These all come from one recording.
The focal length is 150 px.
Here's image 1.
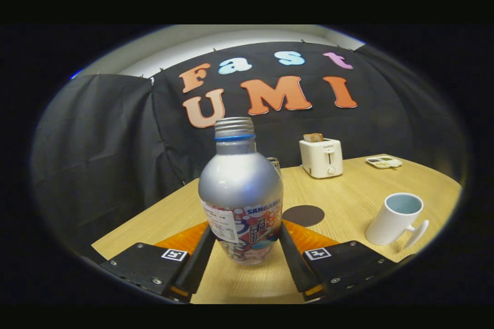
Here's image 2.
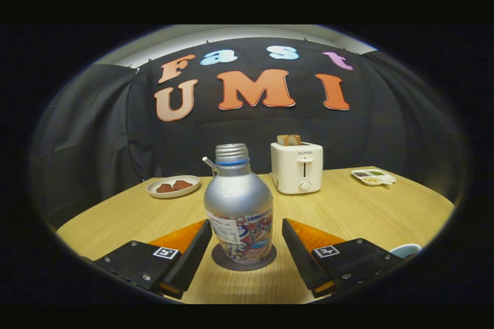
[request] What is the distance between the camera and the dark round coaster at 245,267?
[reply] About 162 mm.
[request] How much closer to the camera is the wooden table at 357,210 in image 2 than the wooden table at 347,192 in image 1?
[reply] 104 mm.
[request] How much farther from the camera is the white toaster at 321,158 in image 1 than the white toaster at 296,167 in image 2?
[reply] 102 mm.
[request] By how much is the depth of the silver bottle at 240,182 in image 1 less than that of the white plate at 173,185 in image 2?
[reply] 449 mm.
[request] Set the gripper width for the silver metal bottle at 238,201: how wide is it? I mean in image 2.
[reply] About 66 mm.
